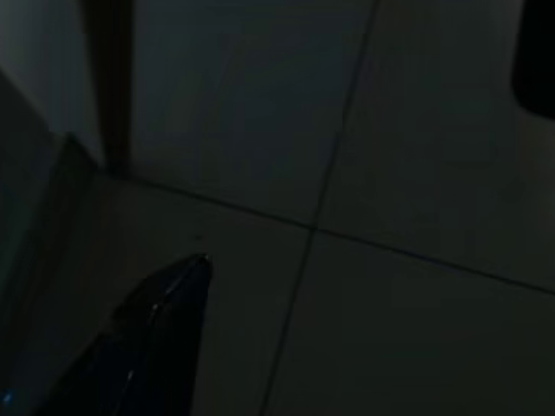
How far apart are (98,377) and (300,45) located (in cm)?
77.1

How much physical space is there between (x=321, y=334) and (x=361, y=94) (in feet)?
1.02

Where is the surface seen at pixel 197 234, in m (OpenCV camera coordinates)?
(-0.091, 0.031, 0.727)

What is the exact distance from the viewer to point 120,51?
1.817 ft

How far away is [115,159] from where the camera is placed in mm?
736

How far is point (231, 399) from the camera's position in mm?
669

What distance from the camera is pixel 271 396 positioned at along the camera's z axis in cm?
66.9

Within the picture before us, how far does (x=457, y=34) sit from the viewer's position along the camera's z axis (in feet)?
2.67

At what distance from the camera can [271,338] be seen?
689 mm

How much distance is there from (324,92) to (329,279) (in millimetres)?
244

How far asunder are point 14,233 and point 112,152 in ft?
0.48

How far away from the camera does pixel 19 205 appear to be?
0.62m

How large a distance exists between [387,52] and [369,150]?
145mm

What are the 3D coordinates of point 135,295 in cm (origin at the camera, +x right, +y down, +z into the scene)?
(-2.1, 1.3, 9.4)

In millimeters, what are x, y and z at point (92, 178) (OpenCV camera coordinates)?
(-217, -35, 748)

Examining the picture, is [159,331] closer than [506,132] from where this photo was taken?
Yes

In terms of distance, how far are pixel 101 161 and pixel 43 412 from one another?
2.326 ft

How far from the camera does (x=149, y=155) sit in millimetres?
757

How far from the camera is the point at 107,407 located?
73mm
